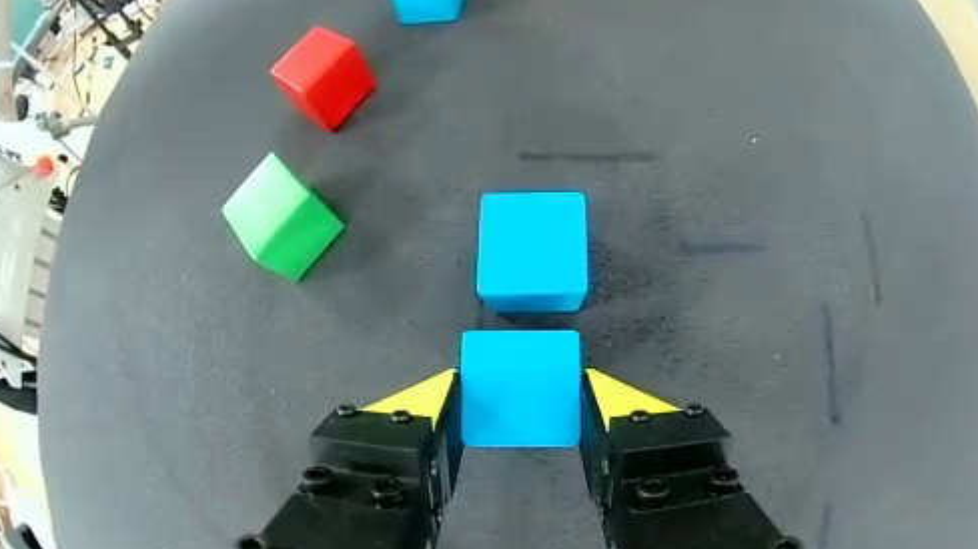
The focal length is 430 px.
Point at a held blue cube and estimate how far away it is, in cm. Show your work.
Position in the image: (520, 387)
Opposite edges: (461, 388), (580, 388)
Size in the image = 580 - 461 = 119 px
True size ≈ 2.8 cm
Depth = focal length × true size / size in the image = 430 × 2.8 / 119 = 10.1 cm
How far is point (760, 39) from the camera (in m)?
0.183
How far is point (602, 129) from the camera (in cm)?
16.4
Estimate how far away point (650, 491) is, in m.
0.060
